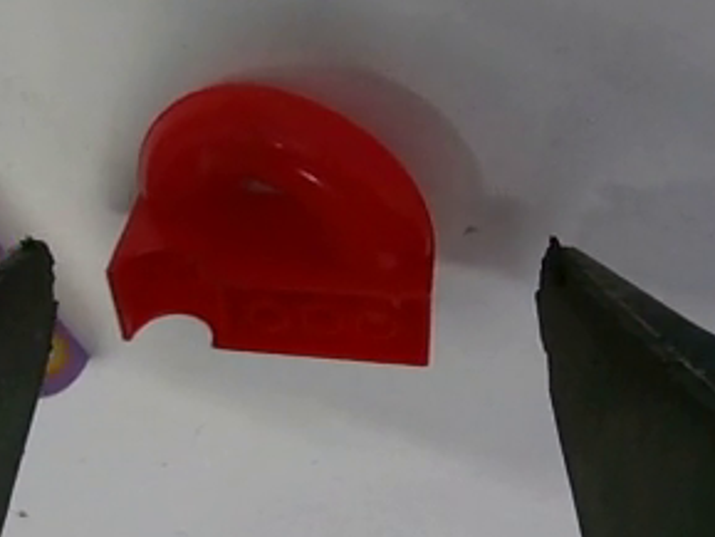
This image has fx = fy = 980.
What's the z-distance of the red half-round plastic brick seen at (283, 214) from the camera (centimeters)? It's roughly 15 cm from the lens.
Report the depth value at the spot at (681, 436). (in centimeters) It's about 9 cm away.
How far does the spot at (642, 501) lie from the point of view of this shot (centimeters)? It's 10 cm away.
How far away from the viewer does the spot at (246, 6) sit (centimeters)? It's 13 cm away.
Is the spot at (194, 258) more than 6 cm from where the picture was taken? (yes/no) yes
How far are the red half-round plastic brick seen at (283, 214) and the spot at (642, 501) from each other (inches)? Looks like 3 in.
